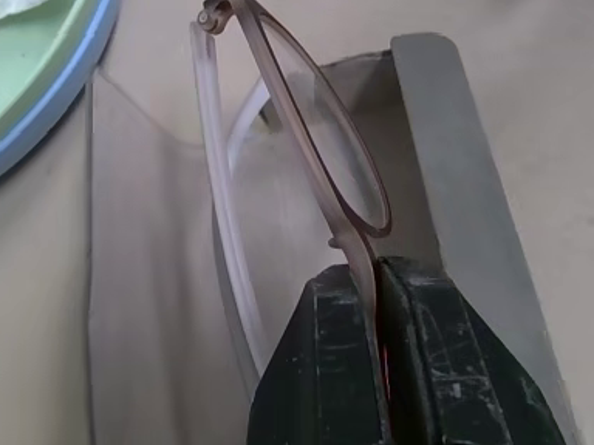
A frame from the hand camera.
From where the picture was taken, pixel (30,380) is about 7.1 inches away.
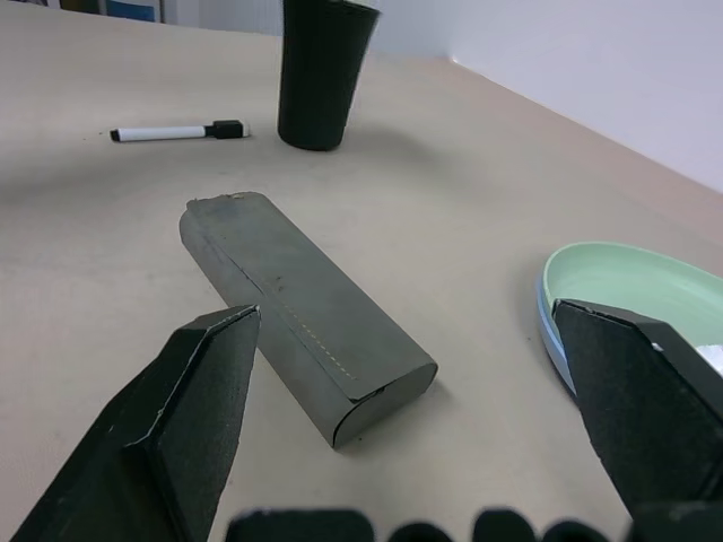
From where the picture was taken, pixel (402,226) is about 12.8 inches away.
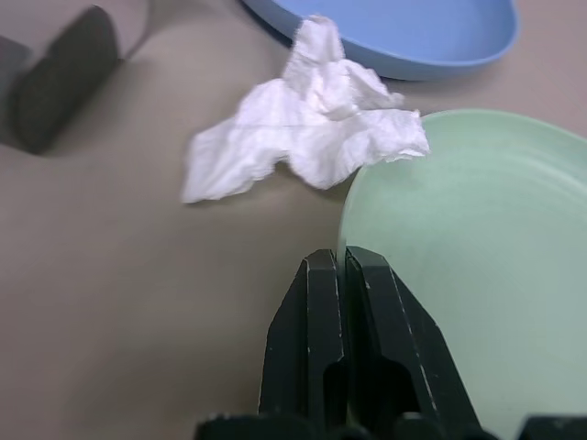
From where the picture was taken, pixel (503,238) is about 5.6 inches away.
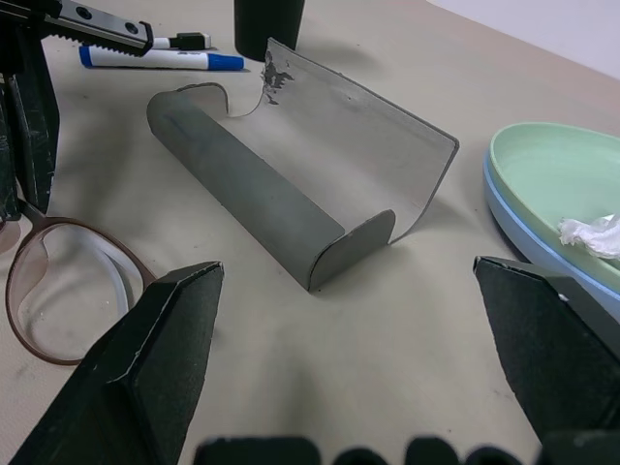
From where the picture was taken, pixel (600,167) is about 10.9 inches away.
